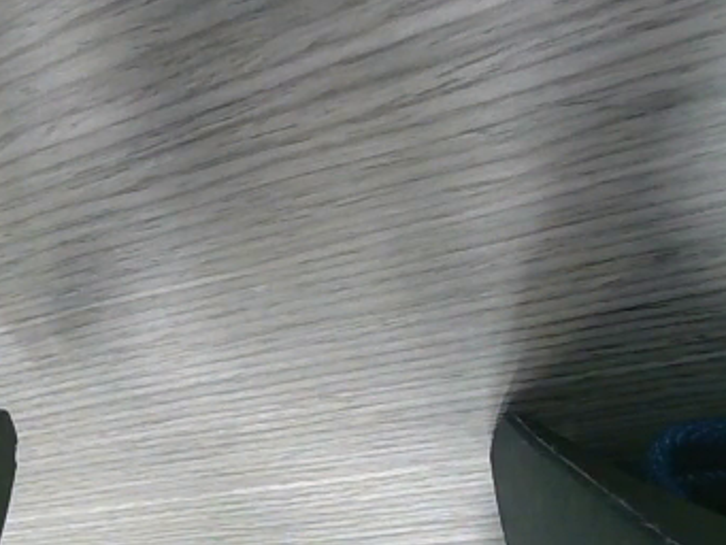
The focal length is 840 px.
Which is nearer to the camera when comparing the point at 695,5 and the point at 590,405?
the point at 695,5

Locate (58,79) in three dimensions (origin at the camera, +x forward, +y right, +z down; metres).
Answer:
(0.121, -0.045, -0.029)

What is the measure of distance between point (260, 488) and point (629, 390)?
76mm

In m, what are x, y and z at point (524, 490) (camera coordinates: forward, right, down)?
(0.134, 0.025, 0.035)

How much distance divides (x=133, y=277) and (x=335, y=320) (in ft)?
0.118

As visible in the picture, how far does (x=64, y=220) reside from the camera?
0.136 meters

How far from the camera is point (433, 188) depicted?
126 millimetres

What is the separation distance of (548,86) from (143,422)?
101 mm

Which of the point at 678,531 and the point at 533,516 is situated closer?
the point at 678,531

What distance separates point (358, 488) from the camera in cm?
16.8

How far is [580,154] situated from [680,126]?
13mm

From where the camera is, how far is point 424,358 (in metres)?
0.145

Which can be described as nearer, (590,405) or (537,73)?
(537,73)

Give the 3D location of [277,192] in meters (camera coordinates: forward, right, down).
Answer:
(0.129, -0.013, -0.012)

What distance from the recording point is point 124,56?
118mm

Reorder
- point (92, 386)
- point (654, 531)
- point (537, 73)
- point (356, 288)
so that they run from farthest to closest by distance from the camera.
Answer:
point (92, 386) > point (356, 288) > point (537, 73) > point (654, 531)

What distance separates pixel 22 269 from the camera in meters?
0.144

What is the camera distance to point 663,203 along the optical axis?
4.85 inches

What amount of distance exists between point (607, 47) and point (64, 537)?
161 mm

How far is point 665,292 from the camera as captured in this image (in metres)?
0.132

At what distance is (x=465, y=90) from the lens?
0.381 feet

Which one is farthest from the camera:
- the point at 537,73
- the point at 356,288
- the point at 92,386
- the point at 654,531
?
the point at 92,386
